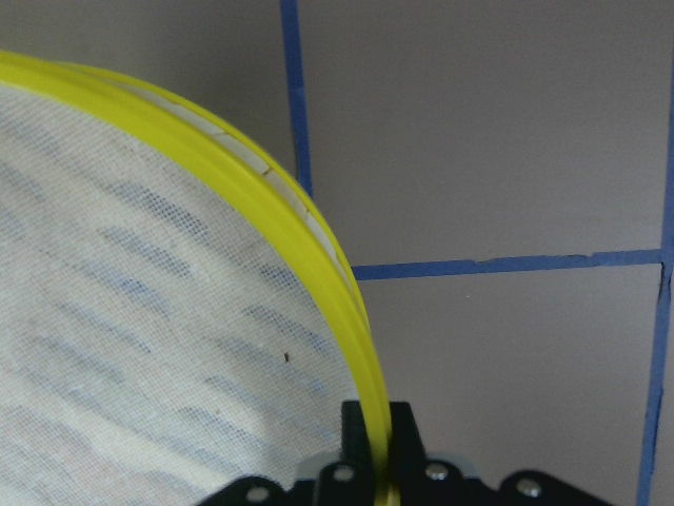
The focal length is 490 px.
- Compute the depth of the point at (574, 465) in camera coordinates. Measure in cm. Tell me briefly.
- About 35.4 centimeters.
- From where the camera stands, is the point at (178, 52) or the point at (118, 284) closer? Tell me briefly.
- The point at (118, 284) is closest.
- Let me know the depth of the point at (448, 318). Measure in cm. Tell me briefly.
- 32.5 centimeters or so.
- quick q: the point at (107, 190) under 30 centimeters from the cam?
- Yes
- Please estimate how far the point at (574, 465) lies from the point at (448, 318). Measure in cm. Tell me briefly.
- 15.2 centimeters or so.
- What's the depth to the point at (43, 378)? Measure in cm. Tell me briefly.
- Around 16.6 centimeters.
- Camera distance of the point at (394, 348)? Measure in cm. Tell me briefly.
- Roughly 32.9 centimeters.
